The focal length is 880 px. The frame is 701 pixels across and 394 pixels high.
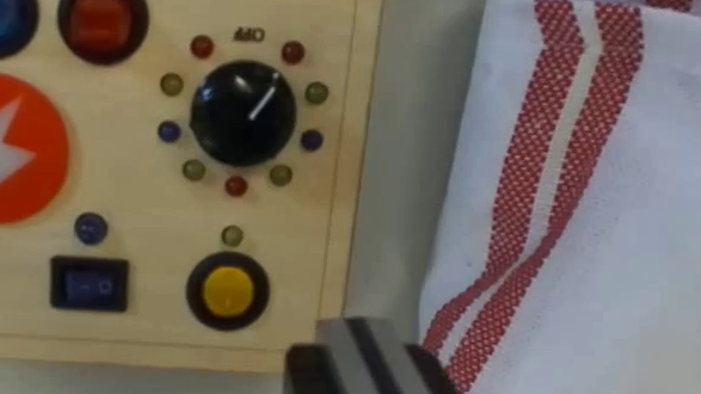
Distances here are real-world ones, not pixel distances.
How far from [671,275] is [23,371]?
0.183m

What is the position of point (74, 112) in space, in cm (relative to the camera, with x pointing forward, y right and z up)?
(22.0, -7.1, 2.2)

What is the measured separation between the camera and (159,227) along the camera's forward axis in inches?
9.08

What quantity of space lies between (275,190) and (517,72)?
0.067m

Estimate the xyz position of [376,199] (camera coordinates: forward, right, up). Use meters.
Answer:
(0.267, 0.007, -0.001)

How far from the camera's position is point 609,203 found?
0.225 meters

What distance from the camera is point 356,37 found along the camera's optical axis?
8.96 inches

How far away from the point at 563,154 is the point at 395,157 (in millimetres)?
49

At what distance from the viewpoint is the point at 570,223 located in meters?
0.230

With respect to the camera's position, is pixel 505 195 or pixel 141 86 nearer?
pixel 141 86

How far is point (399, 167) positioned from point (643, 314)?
3.16 inches

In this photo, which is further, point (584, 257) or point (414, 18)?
point (414, 18)

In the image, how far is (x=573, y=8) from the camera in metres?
0.225

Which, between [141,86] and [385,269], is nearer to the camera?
[141,86]

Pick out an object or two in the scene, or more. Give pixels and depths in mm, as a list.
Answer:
- yellow button (228, 294): 235 mm
- board (142, 194): 228 mm

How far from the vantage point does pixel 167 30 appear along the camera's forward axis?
8.64 inches

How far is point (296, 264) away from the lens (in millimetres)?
239

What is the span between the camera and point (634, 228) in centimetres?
22.1
